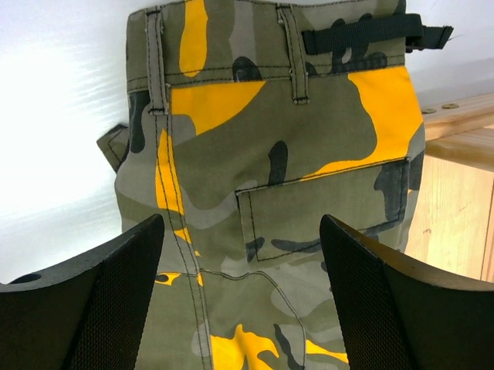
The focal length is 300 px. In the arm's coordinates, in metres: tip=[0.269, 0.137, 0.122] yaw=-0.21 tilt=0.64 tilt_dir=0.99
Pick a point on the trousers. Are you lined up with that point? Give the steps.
Trousers: at (293, 154)
Going straight down, the gripper lands at: (224, 198)
Offset right in the picture: about 0.045 m
Offset up in the picture: about 0.025 m
Picture right, in the arm's axes = (cos(yaw), sin(yaw)) = (cos(-0.21), sin(-0.21)) = (0.978, -0.208)
Picture up, in the arm's axes = (-sin(yaw), cos(yaw)) = (0.208, 0.978)
Move = offset right * picture right + offset up * picture up = 0.045 * (0.978, -0.208) + 0.025 * (0.208, 0.978) = (0.049, 0.015) m
Target = tip + move = (0.269, 0.137) + (0.049, 0.015) = (0.318, 0.152) m
Length of the move = sqrt(0.049^2 + 0.015^2) = 0.051 m
Lined up (within 0.02 m)? 0.051 >= 0.02, so no
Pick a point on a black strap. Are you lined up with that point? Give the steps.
Black strap: at (370, 34)
Going straight down, the gripper lands at: (224, 198)
Offset right in the picture: about 0.099 m
Offset up in the picture: about 0.099 m
Picture right, in the arm's axes = (cos(yaw), sin(yaw)) = (cos(-0.21), sin(-0.21)) = (0.978, -0.208)
Picture up, in the arm's axes = (-sin(yaw), cos(yaw)) = (0.208, 0.978)
Move = offset right * picture right + offset up * picture up = 0.099 * (0.978, -0.208) + 0.099 * (0.208, 0.978) = (0.117, 0.076) m
Target = tip + move = (0.269, 0.137) + (0.117, 0.076) = (0.386, 0.213) m
Length of the move = sqrt(0.117^2 + 0.076^2) = 0.140 m
Lined up (within 0.02 m)? 0.140 >= 0.02, so no
